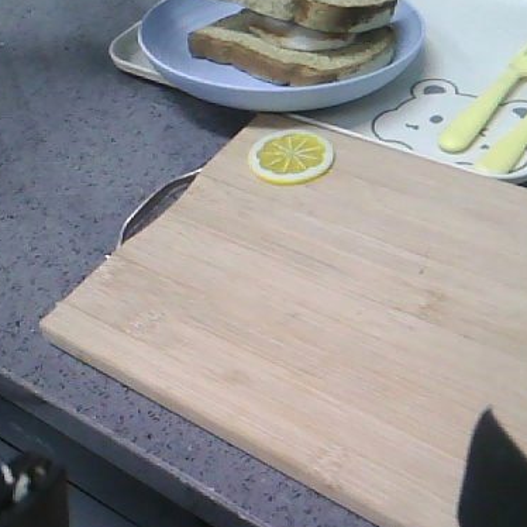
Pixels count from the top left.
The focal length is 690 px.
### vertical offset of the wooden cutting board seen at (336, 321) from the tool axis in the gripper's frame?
Down by 71 mm.

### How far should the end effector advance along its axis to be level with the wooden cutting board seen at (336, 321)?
256 mm.

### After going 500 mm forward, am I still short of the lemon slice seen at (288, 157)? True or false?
False.

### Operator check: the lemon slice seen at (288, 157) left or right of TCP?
Right.

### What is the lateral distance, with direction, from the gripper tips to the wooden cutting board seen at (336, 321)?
Right by 45 mm.

